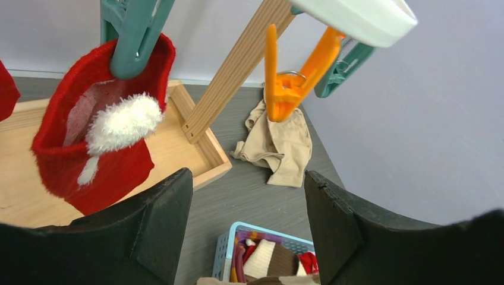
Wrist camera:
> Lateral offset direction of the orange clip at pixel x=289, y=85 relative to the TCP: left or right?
Right.
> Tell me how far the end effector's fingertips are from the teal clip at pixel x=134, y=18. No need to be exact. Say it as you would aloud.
Ninety-five millimetres.
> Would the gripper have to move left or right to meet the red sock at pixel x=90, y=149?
Left.
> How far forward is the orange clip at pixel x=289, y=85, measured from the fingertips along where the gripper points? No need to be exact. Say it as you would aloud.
Twenty-six millimetres.
